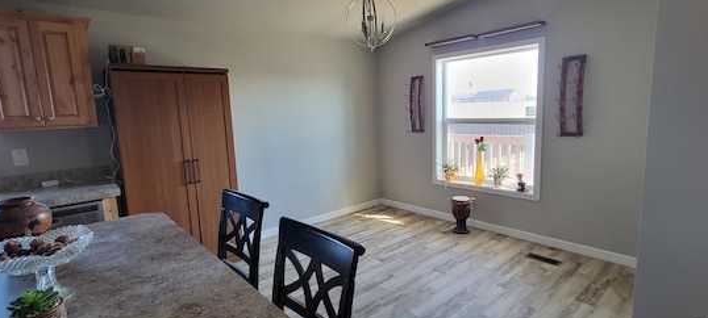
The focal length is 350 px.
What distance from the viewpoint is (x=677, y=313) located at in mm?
1447

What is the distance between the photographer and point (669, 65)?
137 cm

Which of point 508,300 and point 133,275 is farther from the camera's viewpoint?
point 508,300

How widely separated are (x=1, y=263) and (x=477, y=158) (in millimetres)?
3922

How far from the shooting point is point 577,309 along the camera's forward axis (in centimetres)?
241

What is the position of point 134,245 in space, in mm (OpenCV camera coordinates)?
(-961, 378, 1529)

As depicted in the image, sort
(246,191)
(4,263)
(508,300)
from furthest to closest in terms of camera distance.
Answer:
(246,191) > (508,300) > (4,263)

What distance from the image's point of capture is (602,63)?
119 inches

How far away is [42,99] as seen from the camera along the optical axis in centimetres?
240

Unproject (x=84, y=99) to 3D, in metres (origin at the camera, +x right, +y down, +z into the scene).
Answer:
(-1.98, -0.44, 2.56)

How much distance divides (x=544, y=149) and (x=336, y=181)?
244cm

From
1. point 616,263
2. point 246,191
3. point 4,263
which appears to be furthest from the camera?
point 246,191

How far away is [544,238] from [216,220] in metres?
3.20

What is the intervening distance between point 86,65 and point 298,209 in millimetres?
2517

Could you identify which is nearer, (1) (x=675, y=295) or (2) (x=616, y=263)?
(1) (x=675, y=295)

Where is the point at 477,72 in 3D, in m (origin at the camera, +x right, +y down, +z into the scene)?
(1.39, -0.98, 3.97)

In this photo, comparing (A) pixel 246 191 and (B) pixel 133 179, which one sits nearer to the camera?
(B) pixel 133 179

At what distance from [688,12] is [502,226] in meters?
2.89

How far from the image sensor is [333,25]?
3.98m

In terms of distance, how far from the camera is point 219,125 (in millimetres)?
3127

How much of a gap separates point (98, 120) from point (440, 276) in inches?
123

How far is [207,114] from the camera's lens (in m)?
3.05

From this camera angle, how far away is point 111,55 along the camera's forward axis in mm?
2741
